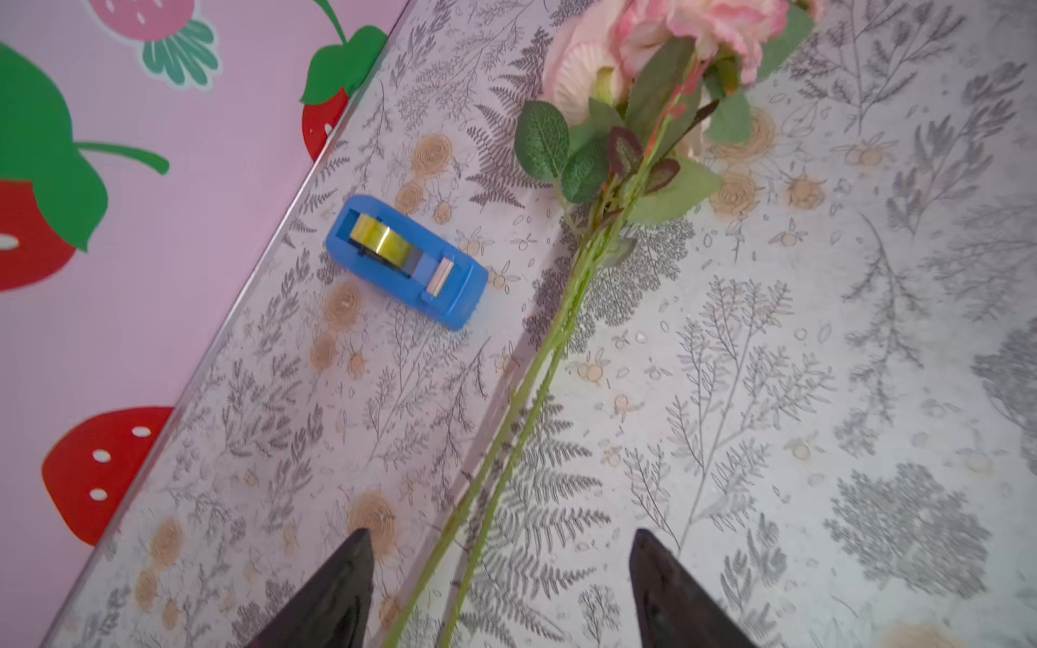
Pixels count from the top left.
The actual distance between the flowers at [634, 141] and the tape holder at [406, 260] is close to 15.4 cm.
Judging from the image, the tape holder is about 11.9 cm long.
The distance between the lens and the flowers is 19.3 cm.
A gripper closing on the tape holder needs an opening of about 5.1 cm.
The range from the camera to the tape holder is 24.5 cm.
